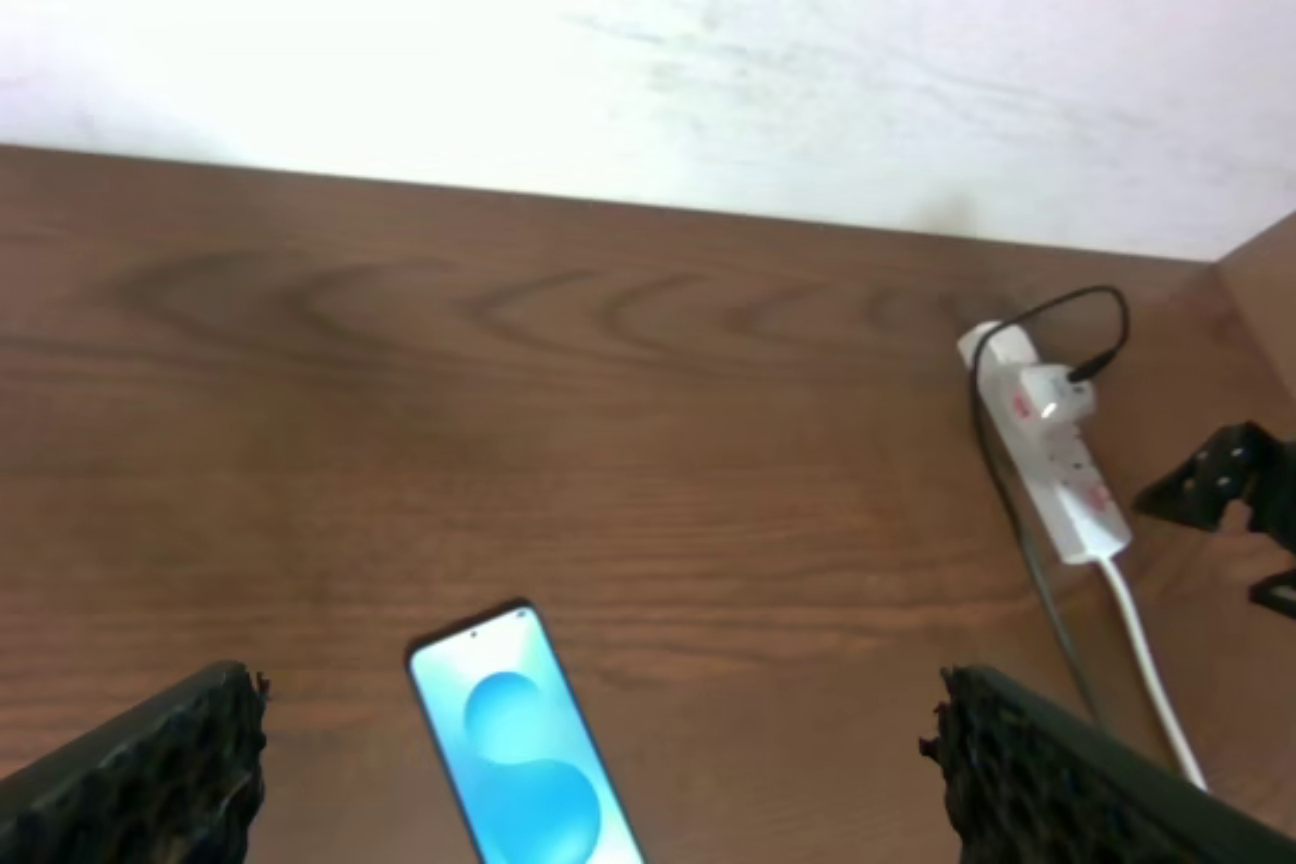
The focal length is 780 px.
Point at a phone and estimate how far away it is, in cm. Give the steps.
Location: (500, 704)
Endpoints: (452, 781), (584, 728)
Size in pixels = √((584 - 452)² + (781 - 728)²) = 142 px
Actual size ≈ 7.1 cm
Depth = focal length · actual size / size in pixels = 780 · 7.1 / 142 = 39.0 cm
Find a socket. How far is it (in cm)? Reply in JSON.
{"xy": [1069, 495], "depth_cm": 59.7}
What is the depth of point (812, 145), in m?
0.591
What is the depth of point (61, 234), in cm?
43.5
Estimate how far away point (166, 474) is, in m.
0.399
